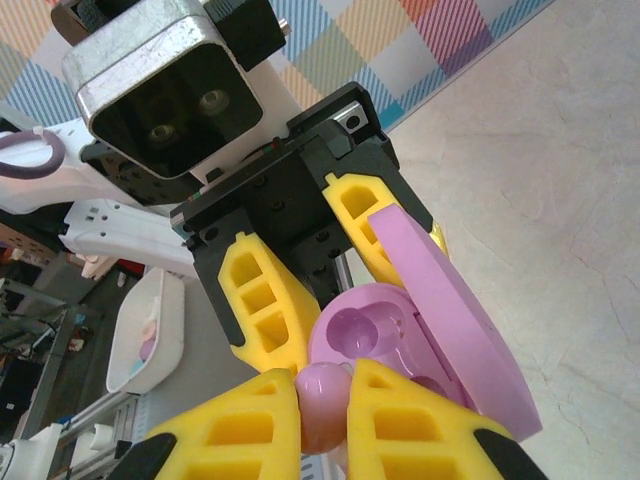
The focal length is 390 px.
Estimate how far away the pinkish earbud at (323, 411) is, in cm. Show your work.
Real size ≈ 1.8 cm
Edges: (323, 362), (323, 452)
Apparent size = 452 - 362 = 90 px
Distance from the camera = focal length * real size / apparent size = 390 * 1.8 / 90 = 7.8 cm
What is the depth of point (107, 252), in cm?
41.6
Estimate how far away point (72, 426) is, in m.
0.850
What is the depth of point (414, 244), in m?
0.084
